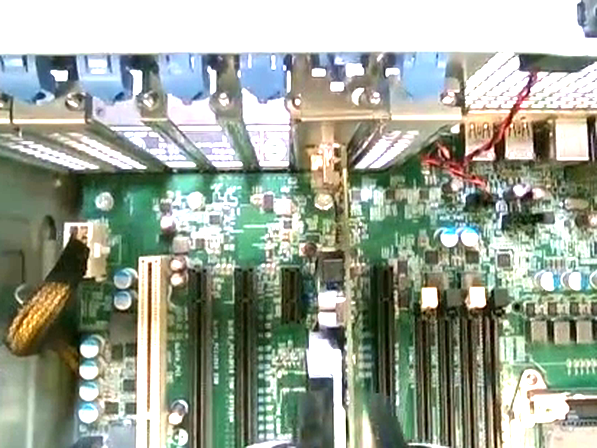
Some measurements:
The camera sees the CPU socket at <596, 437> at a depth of 26 cm.
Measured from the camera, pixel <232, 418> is 26 cm away.
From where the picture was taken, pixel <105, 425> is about 25 cm away.
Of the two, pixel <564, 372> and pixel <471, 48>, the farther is pixel <564, 372>.
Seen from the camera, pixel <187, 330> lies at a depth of 26 cm.
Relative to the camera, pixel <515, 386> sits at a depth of 26 cm.
